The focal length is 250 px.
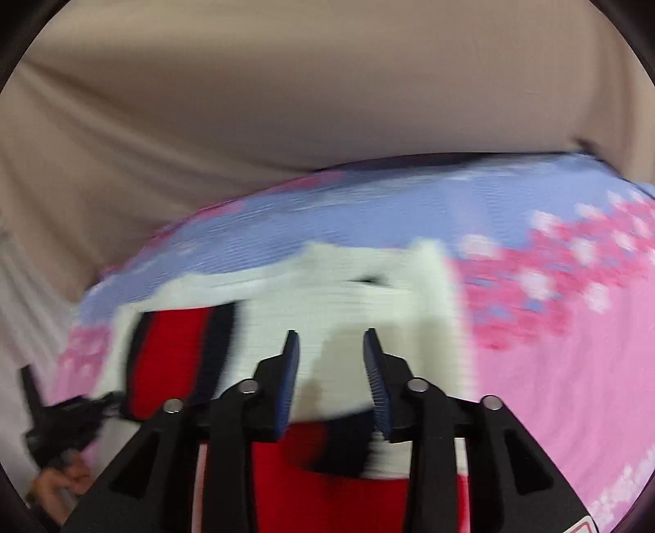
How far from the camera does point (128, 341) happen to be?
26.1cm

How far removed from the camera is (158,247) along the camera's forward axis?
437 mm

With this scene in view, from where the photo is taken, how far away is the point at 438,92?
0.689 feet

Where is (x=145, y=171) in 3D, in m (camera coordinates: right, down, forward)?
(-0.330, -0.182, 0.342)

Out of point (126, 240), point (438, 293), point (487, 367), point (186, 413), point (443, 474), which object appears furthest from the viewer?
point (126, 240)

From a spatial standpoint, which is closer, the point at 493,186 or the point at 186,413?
the point at 186,413

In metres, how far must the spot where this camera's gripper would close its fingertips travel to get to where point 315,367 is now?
0.068

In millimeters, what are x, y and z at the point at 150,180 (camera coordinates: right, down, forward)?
(-331, -173, 364)

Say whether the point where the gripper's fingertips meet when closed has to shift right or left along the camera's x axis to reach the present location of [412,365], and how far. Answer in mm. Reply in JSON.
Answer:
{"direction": "right", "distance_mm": 58}

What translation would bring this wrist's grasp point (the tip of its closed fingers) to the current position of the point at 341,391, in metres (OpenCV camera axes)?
(0.009, 0.049, 0.039)

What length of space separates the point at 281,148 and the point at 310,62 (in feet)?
0.495

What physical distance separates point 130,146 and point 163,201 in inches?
6.10

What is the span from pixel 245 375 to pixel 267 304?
7.4cm

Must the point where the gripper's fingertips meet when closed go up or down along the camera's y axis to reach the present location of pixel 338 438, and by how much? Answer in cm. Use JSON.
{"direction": "down", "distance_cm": 7.7}

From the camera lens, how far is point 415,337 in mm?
175

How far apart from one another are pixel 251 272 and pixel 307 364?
0.144 metres

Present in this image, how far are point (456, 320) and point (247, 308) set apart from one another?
19.4 cm

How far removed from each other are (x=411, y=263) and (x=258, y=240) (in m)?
0.203

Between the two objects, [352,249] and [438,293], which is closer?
[438,293]

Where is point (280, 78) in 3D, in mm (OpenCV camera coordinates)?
(-54, -218, 220)

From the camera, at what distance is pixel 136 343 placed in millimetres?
252

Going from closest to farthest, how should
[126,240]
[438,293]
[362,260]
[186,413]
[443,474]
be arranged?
[443,474] < [186,413] < [438,293] < [362,260] < [126,240]

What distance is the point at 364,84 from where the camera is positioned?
0.716 feet

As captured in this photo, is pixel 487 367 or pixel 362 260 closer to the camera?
pixel 487 367

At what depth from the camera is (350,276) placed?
227mm

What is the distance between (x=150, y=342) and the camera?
0.803 feet

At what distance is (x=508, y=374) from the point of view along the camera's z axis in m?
0.145
